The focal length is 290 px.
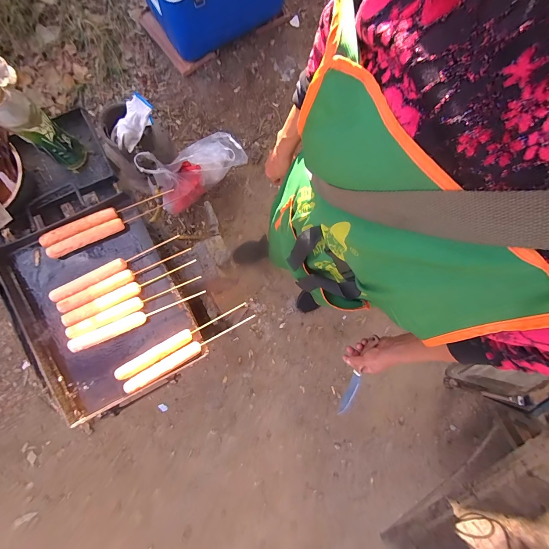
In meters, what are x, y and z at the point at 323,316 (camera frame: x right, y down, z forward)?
(0.228, 0.196, 1.344)

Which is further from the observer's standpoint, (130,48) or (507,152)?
(130,48)

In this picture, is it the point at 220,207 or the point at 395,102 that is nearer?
the point at 395,102

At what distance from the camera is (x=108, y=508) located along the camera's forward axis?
118.7 cm

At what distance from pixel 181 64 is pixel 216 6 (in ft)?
1.001

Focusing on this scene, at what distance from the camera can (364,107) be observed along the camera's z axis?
218 millimetres

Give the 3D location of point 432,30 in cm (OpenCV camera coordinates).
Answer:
(9.0, -13.9, 16.2)

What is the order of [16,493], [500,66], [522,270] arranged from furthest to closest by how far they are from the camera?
[16,493], [522,270], [500,66]

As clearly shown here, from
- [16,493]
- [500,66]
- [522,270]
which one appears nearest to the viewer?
[500,66]

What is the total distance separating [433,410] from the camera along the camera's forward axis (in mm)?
1310

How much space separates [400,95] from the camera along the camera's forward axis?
0.637ft

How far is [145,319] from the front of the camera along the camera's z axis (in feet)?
1.942

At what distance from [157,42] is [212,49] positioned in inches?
10.25

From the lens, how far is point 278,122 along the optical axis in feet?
4.392

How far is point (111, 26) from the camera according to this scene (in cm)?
123.5

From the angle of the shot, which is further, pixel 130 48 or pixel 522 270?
pixel 130 48

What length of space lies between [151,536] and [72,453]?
0.476 metres

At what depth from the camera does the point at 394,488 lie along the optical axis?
1.203 meters

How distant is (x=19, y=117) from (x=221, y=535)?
61.34 inches

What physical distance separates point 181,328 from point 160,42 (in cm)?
141.9

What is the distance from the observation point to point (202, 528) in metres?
1.203

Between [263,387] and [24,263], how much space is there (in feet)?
3.308

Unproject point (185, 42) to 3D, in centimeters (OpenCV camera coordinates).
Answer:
(-36.5, -94.8, 115.3)
